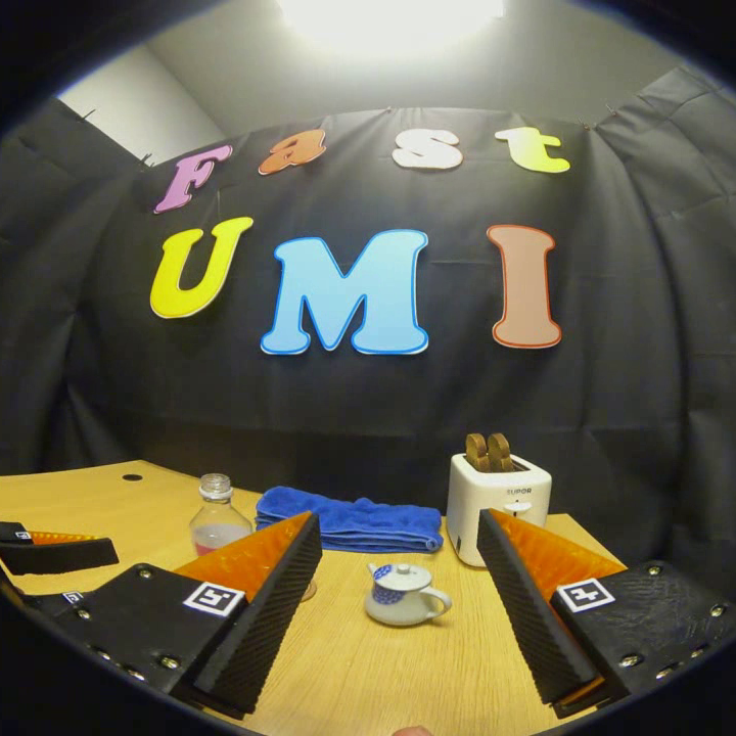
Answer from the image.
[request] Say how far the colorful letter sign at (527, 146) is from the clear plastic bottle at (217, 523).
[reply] around 117.2 centimetres
